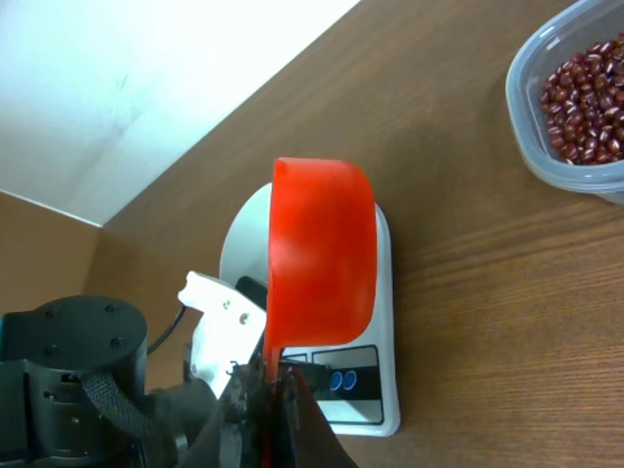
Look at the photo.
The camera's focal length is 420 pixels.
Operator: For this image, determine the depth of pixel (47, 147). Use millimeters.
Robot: 813 millimeters
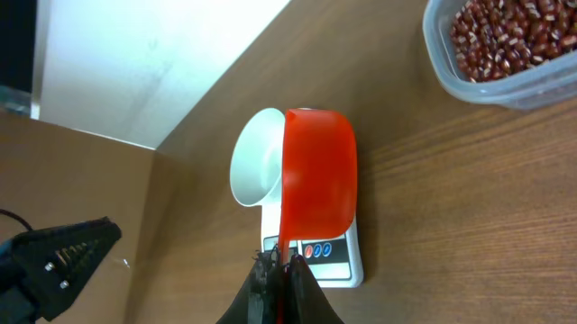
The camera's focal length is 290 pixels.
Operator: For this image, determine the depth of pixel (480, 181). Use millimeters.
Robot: 234 millimeters
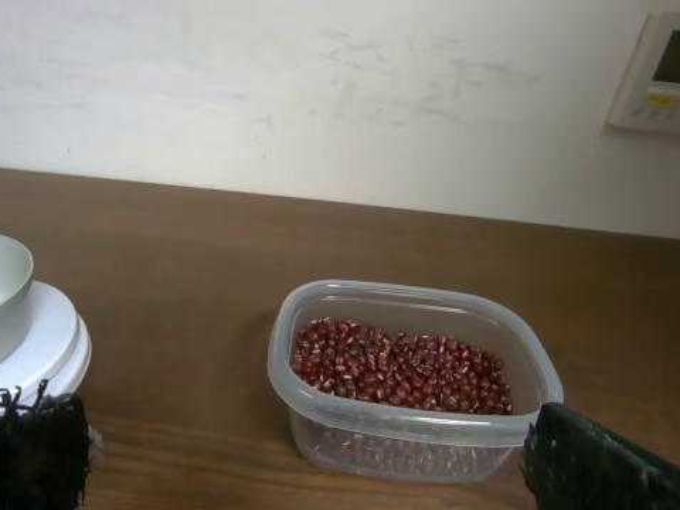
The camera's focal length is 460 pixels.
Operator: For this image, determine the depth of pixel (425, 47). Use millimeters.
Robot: 536 millimeters
